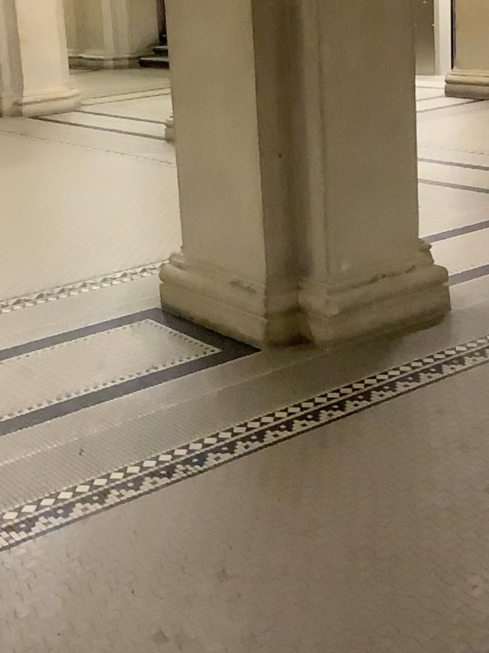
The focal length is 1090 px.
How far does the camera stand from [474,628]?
2.70 m

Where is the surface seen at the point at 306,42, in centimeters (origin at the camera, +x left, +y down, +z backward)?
(-25, -114, -433)

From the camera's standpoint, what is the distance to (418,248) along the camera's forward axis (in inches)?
193

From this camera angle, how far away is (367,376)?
421 cm

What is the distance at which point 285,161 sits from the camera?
14.7ft

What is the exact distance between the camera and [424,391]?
4039 mm

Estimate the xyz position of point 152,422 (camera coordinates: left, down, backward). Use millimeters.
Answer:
(327, 336, -3922)

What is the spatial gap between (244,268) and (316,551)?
1.78 metres

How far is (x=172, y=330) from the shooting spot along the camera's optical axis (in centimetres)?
490

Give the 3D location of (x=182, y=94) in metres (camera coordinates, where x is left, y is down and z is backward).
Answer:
(0.27, -1.01, -4.69)

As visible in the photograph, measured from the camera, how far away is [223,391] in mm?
4167

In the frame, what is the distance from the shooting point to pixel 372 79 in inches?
174

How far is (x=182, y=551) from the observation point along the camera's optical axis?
3.09m
